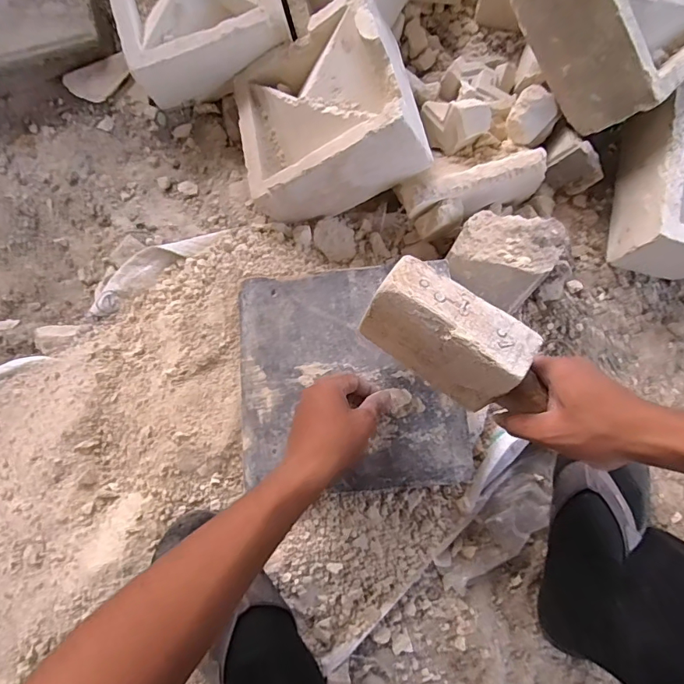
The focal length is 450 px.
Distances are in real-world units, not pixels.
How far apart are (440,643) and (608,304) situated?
18.39 inches

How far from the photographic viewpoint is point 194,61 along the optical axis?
21.65 inches

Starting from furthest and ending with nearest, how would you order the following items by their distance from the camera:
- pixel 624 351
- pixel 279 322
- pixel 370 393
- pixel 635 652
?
pixel 624 351, pixel 279 322, pixel 370 393, pixel 635 652

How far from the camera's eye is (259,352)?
19.98 inches

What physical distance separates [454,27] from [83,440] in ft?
2.459

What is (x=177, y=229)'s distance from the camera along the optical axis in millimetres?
591

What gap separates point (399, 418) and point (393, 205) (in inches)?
11.26

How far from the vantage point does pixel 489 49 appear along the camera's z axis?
2.176ft

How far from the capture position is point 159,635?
24.1 centimetres

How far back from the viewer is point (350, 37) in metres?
0.517

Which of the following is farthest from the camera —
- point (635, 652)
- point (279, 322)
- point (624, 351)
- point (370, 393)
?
point (624, 351)

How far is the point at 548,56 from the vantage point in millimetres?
529

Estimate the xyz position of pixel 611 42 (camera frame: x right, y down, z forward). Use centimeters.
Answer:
(28.4, -31.6, 47.5)

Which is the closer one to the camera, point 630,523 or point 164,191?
point 630,523

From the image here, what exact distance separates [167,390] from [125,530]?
0.492 feet

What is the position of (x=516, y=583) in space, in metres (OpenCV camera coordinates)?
(0.203, 0.281, 0.524)

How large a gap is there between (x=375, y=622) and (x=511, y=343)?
367mm

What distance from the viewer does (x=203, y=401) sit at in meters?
0.497

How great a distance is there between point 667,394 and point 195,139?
709mm

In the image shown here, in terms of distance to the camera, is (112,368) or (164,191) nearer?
(112,368)

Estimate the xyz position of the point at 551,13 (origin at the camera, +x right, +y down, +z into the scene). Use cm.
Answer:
(23.2, -36.2, 49.7)

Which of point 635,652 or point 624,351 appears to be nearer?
point 635,652

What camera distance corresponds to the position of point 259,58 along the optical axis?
568 mm
